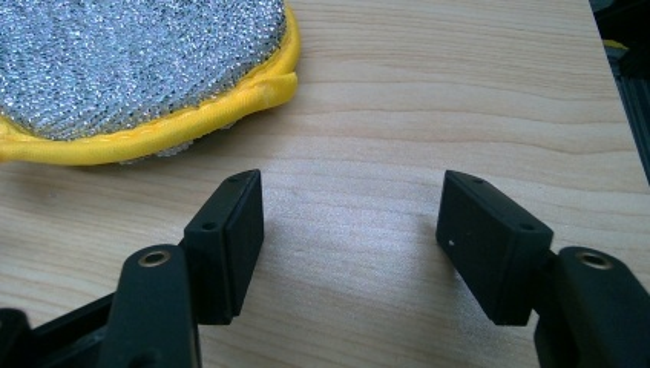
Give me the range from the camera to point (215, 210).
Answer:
3 inches
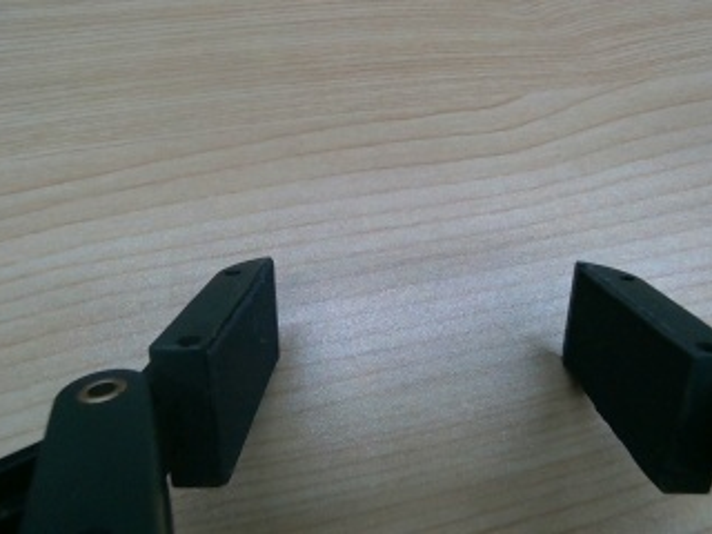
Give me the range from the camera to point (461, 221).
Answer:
5 inches
